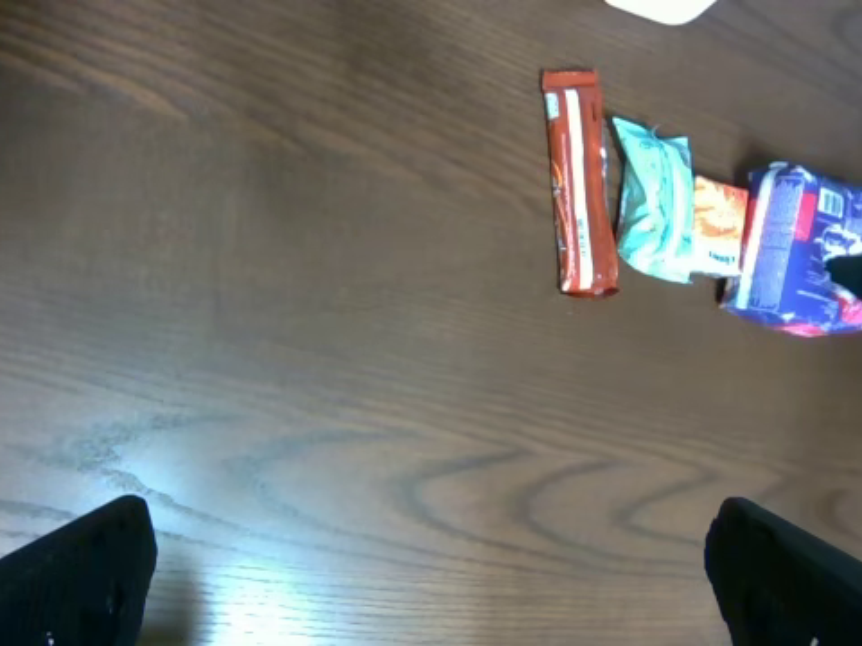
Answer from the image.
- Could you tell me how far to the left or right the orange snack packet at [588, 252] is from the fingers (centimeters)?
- Right by 12.4 cm
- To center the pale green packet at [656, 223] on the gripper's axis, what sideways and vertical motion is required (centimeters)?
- Right by 17.9 cm; down by 5.6 cm
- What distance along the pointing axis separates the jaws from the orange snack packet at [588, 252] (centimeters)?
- About 35.6 cm
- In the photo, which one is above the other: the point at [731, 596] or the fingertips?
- The fingertips
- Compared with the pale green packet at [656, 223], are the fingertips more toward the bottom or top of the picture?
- Bottom
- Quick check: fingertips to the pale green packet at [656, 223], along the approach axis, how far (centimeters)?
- About 37.1 cm
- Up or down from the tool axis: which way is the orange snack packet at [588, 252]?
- Down
